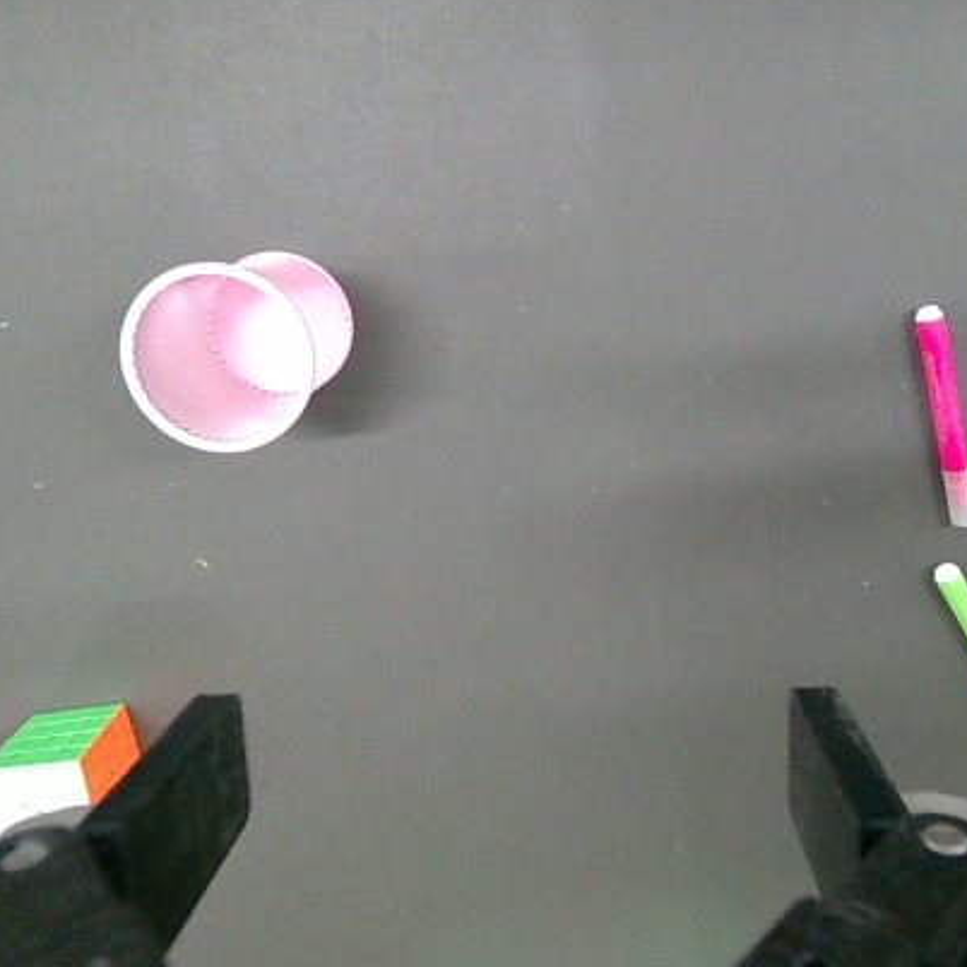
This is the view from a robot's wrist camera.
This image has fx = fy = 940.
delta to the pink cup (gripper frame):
18.7 centimeters to the left / 6.0 centimeters up / 36.0 centimeters forward
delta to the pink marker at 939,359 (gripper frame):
21.0 centimeters to the right / 5.3 centimeters up / 36.1 centimeters forward
